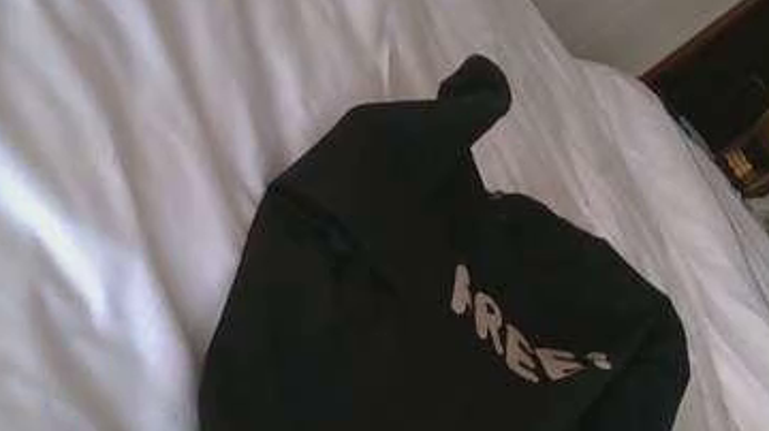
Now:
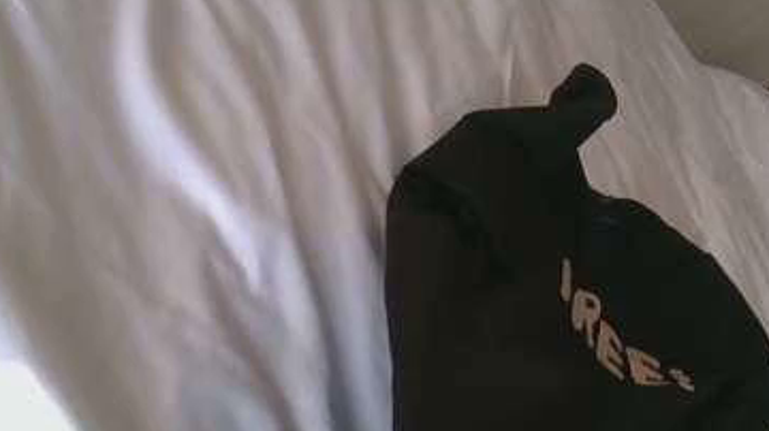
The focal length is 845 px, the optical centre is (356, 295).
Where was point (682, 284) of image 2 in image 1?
[579, 280]
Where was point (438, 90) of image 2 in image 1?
[313, 86]
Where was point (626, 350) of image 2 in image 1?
[537, 352]
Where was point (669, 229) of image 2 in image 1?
[563, 223]
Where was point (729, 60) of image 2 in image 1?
[597, 55]
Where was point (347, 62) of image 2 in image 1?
[206, 56]
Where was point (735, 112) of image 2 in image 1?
[611, 103]
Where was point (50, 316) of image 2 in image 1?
out of view
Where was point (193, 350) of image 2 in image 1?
[20, 409]
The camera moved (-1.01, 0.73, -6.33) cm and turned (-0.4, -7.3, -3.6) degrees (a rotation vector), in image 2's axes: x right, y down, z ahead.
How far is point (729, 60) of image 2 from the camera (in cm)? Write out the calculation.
In image 1: (597, 55)
Lens distortion: small
With the camera's turn undone = (597, 55) rotated by (0.4, 7.3, 3.6) degrees = (735, 57)
Disparity in x = 735 - 729 = 6 px, too small to triangulate
Depth by eye: about 358.6 cm
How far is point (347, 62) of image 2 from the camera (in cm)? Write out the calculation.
In image 1: (206, 56)
Lens distortion: small
With the camera's turn undone = (206, 56) rotated by (0.4, 7.3, 3.6) degrees = (330, 47)
Disparity in x = 330 - 347 = -17 px
Pixels from centre = 330 - 356 = -26 px
Depth = (focal length * move right - pixels from centre * move ahead) / disparity = (845 * (-1.01) - (-26) * (-6.33)) / (-17) = (-853.45 - 164.58) / (-17) = -1018.03 / (-17) = 59.9 cm
